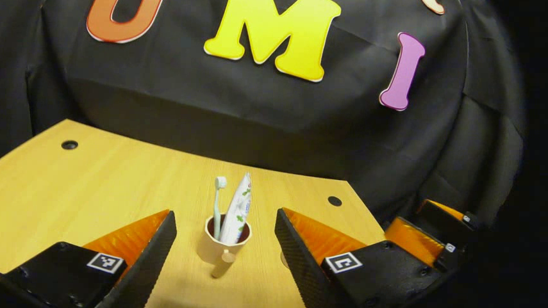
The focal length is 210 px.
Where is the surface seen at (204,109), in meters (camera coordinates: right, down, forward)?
(-0.178, -0.128, 0.491)

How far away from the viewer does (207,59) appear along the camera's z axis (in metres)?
0.44

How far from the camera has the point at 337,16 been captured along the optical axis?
0.44 m

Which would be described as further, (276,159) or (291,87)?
(276,159)

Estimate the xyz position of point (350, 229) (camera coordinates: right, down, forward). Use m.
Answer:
(0.212, 0.229, 0.487)

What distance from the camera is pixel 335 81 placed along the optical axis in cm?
53.1

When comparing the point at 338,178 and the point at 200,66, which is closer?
the point at 200,66

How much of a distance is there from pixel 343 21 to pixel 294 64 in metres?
0.23

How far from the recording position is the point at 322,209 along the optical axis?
53.2cm

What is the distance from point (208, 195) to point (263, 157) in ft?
0.73

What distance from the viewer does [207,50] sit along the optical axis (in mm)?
428

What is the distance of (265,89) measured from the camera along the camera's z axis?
0.51 metres

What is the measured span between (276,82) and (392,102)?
40.0cm

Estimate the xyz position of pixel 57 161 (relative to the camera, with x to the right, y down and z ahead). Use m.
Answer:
(-0.499, 0.045, 0.278)

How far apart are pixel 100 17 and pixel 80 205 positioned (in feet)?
1.88

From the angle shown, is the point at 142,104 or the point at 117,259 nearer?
the point at 117,259

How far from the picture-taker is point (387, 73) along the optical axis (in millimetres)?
539

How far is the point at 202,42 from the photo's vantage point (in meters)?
0.42

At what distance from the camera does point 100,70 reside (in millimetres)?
365

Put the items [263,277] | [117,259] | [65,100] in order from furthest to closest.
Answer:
[65,100]
[263,277]
[117,259]

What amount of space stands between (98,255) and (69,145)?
54.0cm

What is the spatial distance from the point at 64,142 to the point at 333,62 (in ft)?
2.62

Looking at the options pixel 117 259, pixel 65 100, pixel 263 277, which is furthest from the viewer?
pixel 65 100
